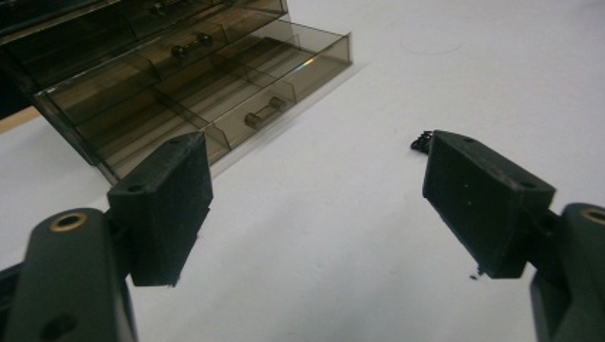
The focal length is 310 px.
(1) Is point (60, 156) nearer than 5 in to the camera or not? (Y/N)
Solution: N.
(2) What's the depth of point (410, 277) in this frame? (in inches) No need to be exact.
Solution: 6 in.
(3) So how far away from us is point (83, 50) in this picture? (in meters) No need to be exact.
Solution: 0.22 m.
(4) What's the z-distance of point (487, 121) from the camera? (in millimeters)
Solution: 212 mm.
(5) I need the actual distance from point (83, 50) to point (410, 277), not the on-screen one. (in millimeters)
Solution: 255 mm.
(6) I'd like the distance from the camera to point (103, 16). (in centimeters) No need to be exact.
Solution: 22 cm.
